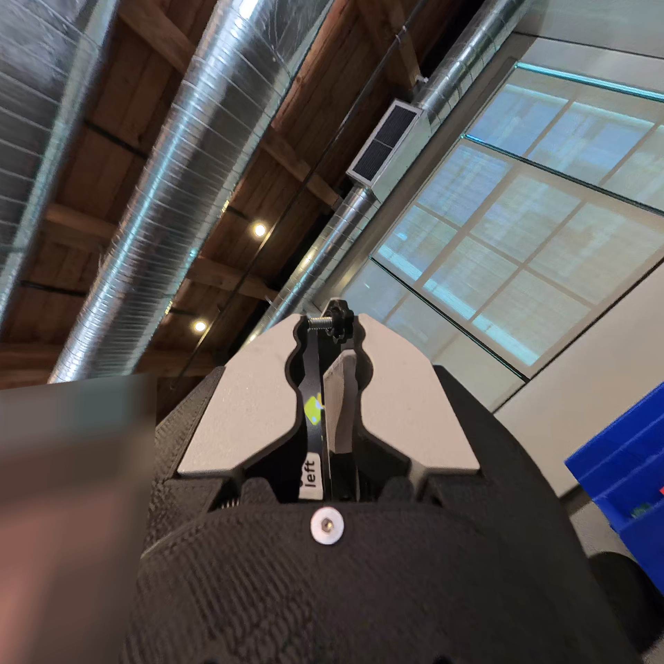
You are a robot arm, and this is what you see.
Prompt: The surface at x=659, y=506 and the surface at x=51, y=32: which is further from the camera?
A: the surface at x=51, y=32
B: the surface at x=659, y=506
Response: A

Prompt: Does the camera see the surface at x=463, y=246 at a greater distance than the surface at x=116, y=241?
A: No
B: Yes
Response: B

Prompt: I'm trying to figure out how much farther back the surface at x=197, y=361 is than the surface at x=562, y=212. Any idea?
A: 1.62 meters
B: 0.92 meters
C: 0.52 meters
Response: B

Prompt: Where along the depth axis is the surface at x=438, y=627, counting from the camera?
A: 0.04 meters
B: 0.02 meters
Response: A

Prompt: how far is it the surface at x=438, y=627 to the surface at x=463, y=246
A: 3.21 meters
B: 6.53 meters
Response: A

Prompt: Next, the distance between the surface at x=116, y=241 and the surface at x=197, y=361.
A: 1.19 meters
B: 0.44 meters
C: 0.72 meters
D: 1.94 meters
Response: D

